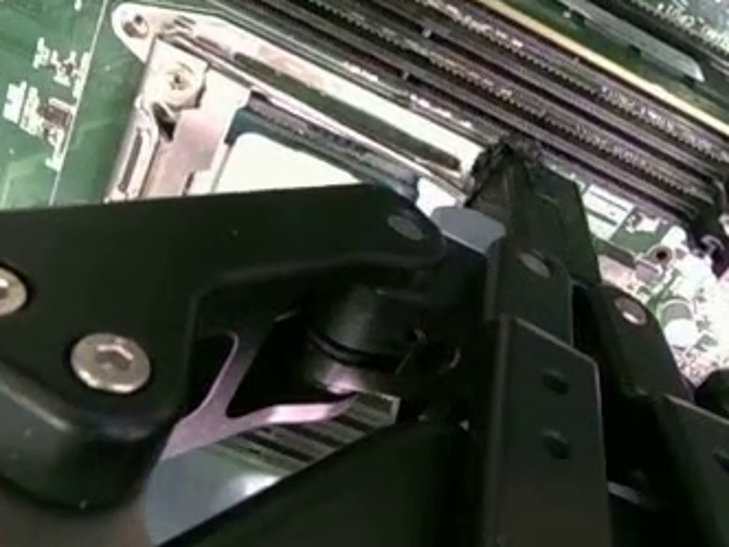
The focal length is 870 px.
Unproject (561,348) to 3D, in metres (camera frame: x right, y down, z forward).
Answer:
(0.023, 0.009, 0.100)

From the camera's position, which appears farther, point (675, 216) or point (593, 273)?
point (675, 216)

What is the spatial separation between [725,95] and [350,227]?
0.08m

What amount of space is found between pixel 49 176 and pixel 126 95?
0.03 m

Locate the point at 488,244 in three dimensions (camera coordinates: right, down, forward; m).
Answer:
(0.018, -0.004, 0.127)

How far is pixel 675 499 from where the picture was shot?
8.8 centimetres

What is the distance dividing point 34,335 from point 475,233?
0.230 ft

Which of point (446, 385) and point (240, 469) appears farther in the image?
point (240, 469)

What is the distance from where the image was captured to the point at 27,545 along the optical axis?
0.07 m

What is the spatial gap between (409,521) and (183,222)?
4.1 centimetres

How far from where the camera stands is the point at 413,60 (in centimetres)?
17.6

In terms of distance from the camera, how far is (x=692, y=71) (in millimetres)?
152

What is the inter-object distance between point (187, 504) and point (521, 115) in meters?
0.15

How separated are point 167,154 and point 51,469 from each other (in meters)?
0.13

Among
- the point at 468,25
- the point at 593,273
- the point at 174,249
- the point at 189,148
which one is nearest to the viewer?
the point at 174,249

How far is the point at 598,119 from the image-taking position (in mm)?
178

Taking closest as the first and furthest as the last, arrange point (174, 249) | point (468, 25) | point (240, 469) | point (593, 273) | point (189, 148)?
point (174, 249) → point (593, 273) → point (468, 25) → point (189, 148) → point (240, 469)

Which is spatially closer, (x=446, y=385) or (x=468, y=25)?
(x=446, y=385)

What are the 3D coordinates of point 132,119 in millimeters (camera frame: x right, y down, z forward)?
(-49, -33, 193)

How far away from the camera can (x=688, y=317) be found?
0.656ft

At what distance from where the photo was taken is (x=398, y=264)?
0.11 metres

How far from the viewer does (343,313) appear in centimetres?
11.0

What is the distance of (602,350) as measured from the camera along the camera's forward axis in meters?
0.12
